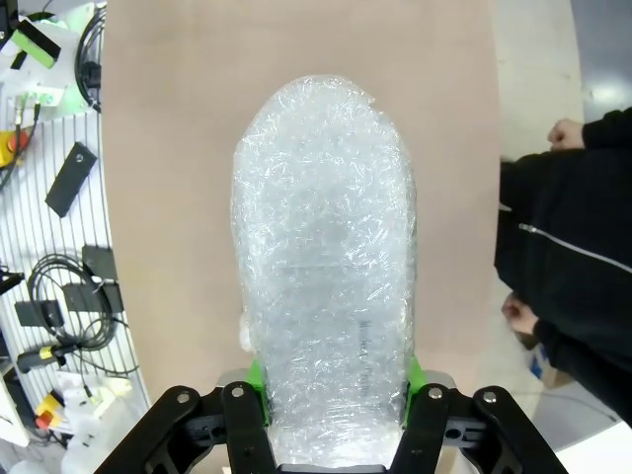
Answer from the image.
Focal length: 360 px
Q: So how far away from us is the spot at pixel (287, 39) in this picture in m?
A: 0.436
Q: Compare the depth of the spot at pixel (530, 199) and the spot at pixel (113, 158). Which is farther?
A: spot at pixel (530, 199)
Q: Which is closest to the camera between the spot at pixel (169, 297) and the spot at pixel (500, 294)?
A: spot at pixel (169, 297)
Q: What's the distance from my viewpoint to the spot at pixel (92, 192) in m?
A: 0.613
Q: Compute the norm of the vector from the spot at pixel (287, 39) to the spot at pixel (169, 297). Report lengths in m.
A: 0.417
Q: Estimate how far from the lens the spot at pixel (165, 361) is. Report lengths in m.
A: 0.545
